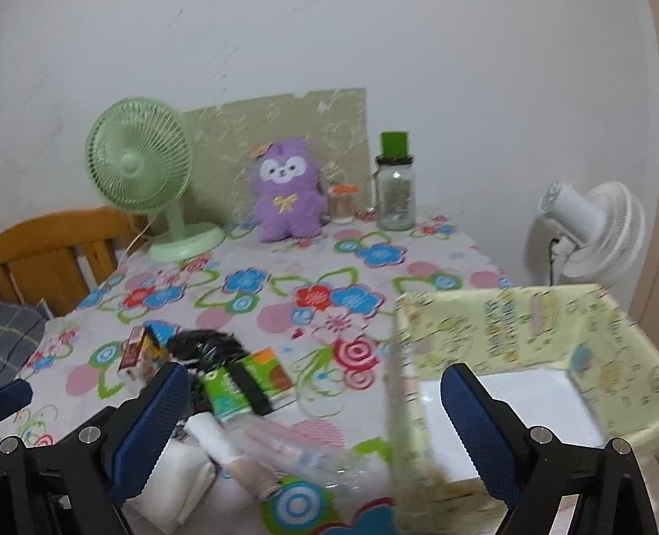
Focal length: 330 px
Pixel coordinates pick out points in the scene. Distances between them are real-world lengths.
what is distance between the point at (x=365, y=21) and the point at (x=245, y=347)
Answer: 0.668 metres
Depth to the point at (x=245, y=347), please.
Answer: 0.343 metres
What's the distance from my viewpoint to the point at (x=220, y=234)?
Answer: 0.653 metres
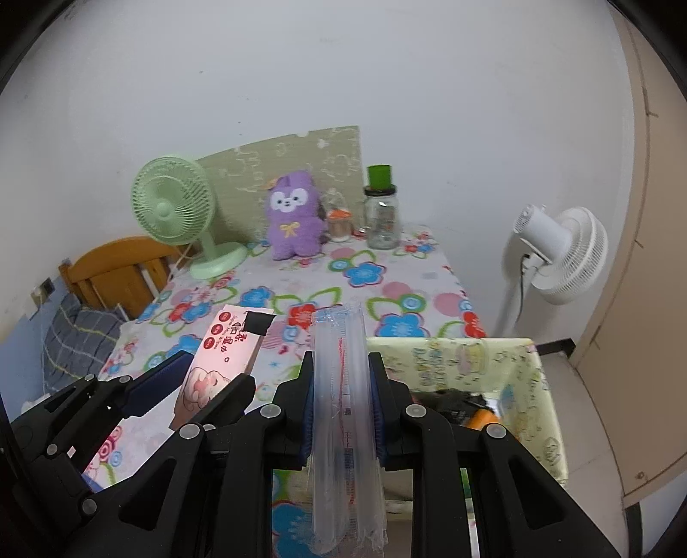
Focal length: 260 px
what is distance between the point at (x=445, y=290) and the point at (x=307, y=134)
Answer: 0.488 metres
Depth to the point at (x=475, y=327), please.
Answer: 0.361 metres
What's the distance from my viewpoint to the point at (x=155, y=121)?
Answer: 0.505 metres
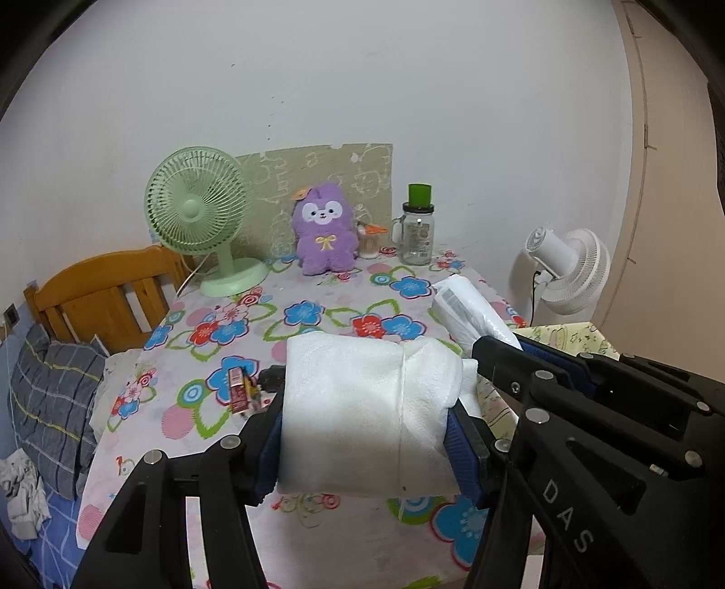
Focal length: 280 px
what is distance between the point at (x=518, y=202) and the point at (x=344, y=281)
Answer: 0.610 metres
Depth to the point at (x=130, y=288), please.
Answer: 0.636 metres
What's the distance from my viewpoint to the point at (x=315, y=250)?
Answer: 0.582 metres
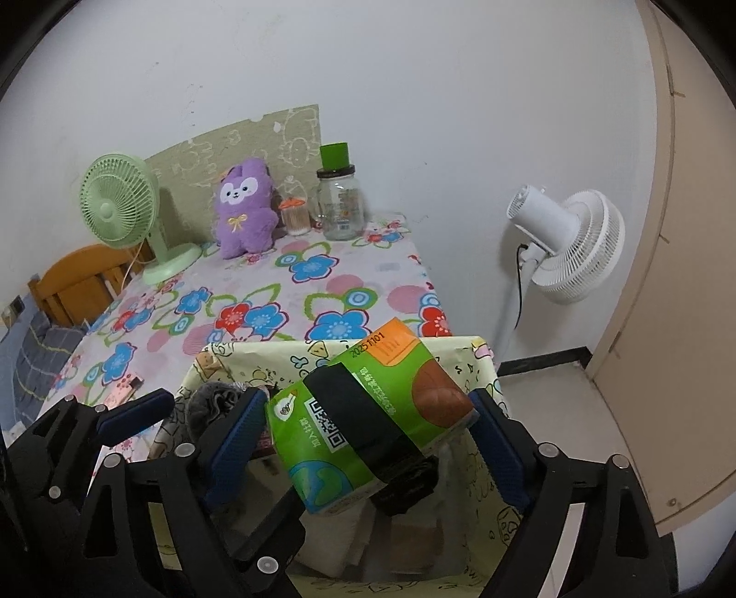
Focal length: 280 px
what is distance between the point at (x=385, y=126) and the point at (x=513, y=495)
Answer: 0.647 metres
Depth to the point at (x=384, y=275), please.
Answer: 0.418 metres
What's the distance from my viewpoint to the point at (x=208, y=296)?
Answer: 0.427 metres
